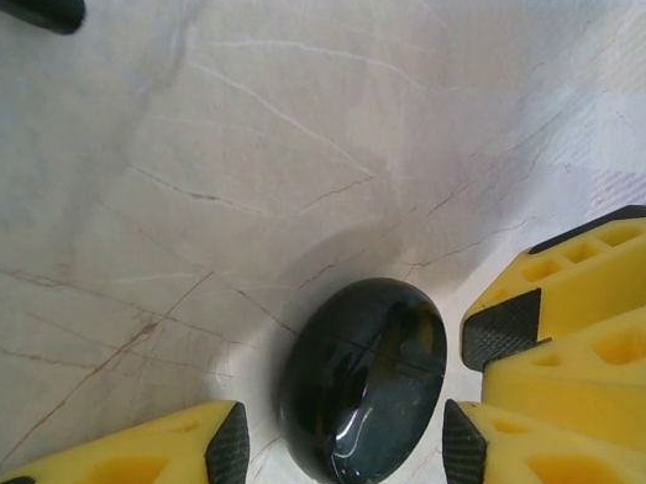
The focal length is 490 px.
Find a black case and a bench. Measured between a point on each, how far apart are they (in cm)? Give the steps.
Black case: at (362, 378), depth: about 9.8 cm
Bench: at (201, 132), depth: about 7.9 cm
Difference in the image plane: about 5.3 cm
Depth difference = 9.8 - 7.9 = 1.9 cm
Distance = sqrt(difference in the image plane^2 + depth difference^2) = sqrt(5.3^2 + 1.9^2) = 5.6 cm
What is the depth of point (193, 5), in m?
0.073
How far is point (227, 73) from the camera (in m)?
0.080
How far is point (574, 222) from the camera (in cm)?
27.6
